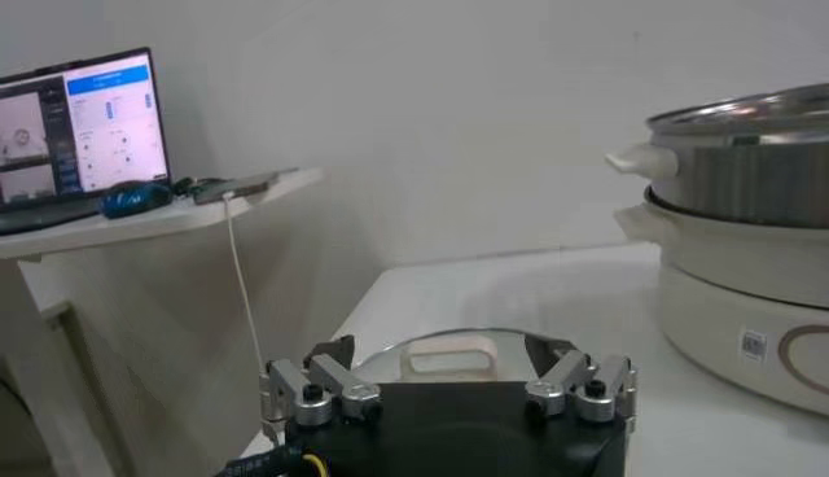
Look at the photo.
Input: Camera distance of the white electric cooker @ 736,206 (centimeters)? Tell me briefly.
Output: Somewhere near 30.7cm.
